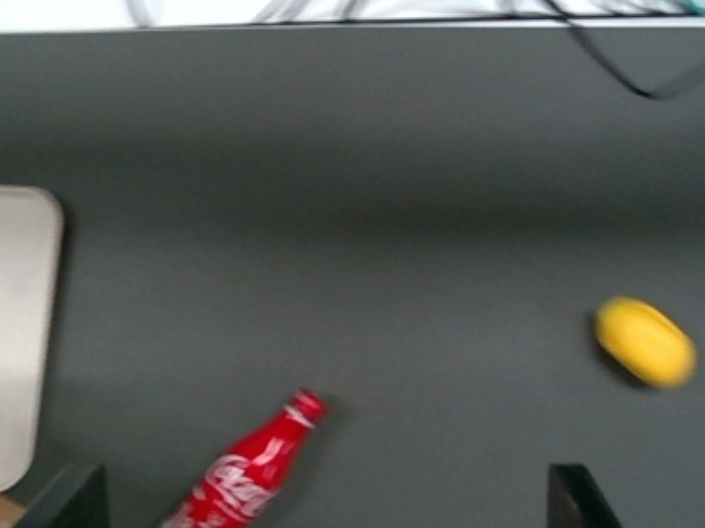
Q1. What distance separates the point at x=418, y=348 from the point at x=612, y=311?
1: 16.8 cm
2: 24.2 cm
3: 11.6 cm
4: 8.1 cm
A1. 1

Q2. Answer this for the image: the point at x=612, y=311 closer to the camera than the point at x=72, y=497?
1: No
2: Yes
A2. 1

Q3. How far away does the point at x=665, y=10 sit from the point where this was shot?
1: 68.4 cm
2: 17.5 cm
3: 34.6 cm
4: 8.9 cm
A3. 1

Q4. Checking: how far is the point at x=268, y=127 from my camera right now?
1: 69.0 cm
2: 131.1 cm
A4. 1

